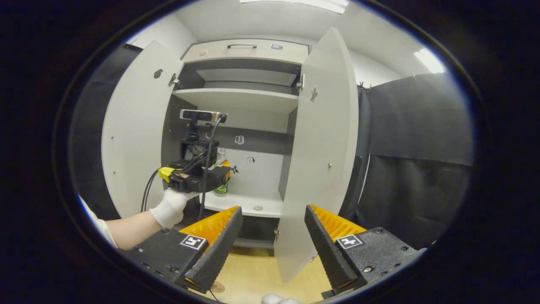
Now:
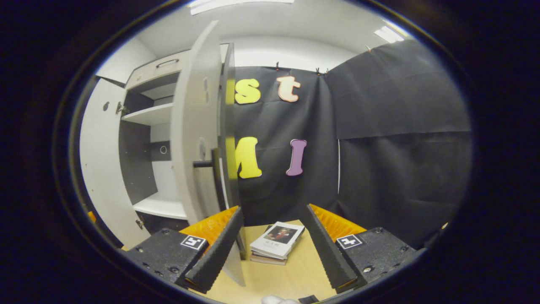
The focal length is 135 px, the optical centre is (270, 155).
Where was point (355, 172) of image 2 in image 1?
[378, 186]
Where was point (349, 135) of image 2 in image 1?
[381, 152]
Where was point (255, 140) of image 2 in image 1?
hidden
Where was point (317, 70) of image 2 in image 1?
[361, 84]
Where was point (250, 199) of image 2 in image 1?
hidden
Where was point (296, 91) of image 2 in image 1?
hidden
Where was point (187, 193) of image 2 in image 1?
[343, 194]
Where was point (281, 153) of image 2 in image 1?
hidden
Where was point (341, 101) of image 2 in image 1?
[379, 119]
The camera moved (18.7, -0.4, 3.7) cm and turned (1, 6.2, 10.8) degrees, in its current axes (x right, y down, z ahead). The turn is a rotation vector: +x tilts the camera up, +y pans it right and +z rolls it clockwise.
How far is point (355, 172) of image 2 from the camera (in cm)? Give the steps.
In image 1: (378, 186)
Lens distortion: too large to triangulate
Depth ≈ 83.3 cm
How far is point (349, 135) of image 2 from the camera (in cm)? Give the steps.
In image 1: (381, 152)
Lens distortion: too large to triangulate
Depth ≈ 86.1 cm
